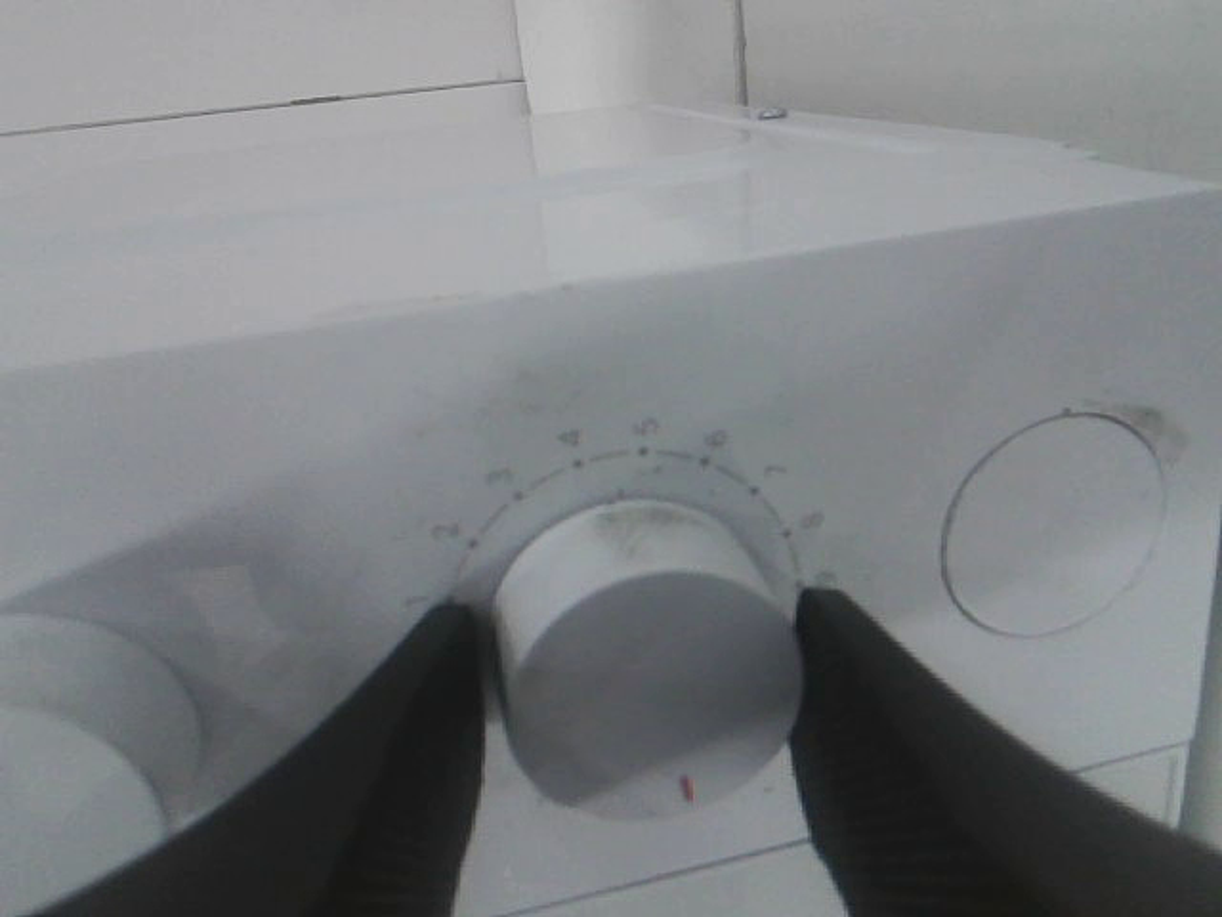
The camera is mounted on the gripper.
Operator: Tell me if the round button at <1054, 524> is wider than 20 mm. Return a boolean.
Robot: True
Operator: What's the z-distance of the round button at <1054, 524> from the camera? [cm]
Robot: 13.5 cm.
